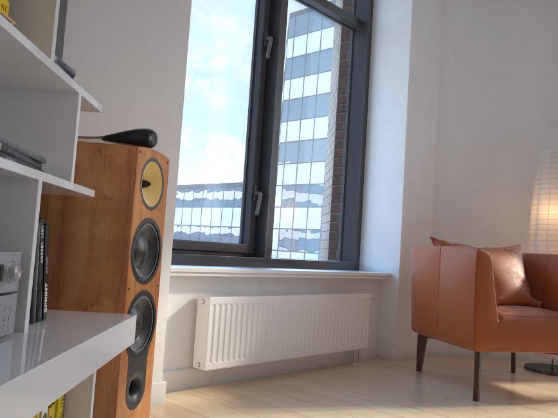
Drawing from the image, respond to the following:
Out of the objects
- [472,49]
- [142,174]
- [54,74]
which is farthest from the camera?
[472,49]

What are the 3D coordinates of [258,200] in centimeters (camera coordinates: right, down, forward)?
(-13, -6, 350)

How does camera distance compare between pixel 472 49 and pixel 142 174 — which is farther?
pixel 472 49

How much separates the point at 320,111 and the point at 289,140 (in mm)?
407

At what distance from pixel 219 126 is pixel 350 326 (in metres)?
1.50

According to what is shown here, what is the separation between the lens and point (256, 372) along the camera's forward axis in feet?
10.4

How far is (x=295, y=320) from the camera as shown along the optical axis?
3.26 meters

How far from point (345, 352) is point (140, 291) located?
7.29 ft

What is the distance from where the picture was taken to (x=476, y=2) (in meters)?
4.48

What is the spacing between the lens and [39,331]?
4.11ft

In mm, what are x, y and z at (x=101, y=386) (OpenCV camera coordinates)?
(-534, 535, 1722)

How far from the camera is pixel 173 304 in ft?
9.10

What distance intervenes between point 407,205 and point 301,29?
1.45 m

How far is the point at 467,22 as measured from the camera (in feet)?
14.7

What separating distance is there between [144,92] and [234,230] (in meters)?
1.23

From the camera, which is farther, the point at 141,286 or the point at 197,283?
the point at 197,283

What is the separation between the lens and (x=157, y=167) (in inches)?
75.5

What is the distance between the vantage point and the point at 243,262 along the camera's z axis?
3.37m

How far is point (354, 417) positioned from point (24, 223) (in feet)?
5.83

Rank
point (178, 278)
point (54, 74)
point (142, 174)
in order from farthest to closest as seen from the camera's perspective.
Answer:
point (178, 278)
point (142, 174)
point (54, 74)

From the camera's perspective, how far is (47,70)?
1.29 meters

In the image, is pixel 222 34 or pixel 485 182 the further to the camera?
pixel 485 182

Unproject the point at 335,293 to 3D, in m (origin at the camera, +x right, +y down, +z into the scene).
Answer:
(0.37, 0.55, 3.71)
